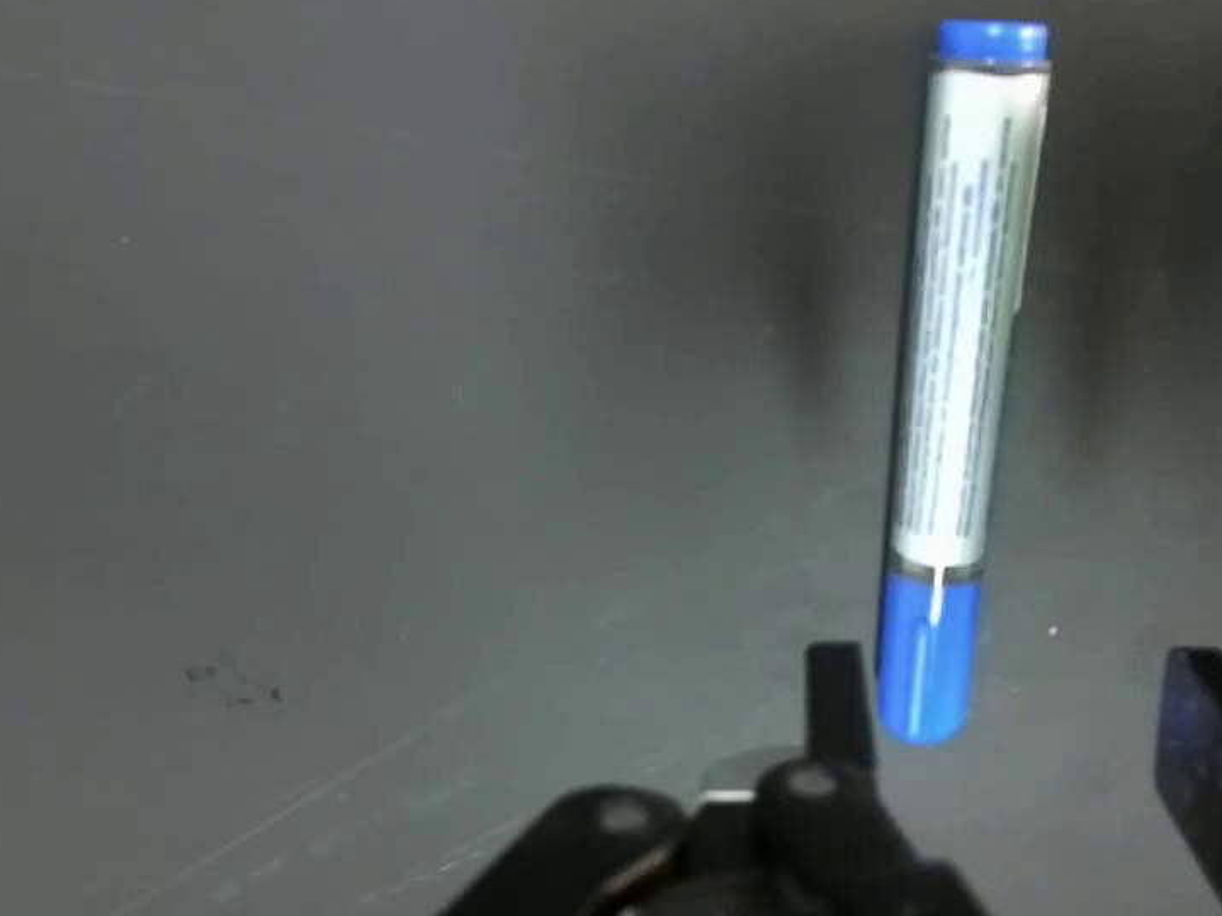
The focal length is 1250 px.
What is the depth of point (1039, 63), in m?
0.154
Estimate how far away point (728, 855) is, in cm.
12.1
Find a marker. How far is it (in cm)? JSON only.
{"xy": [983, 85], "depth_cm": 15.2}
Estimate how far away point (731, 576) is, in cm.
24.6
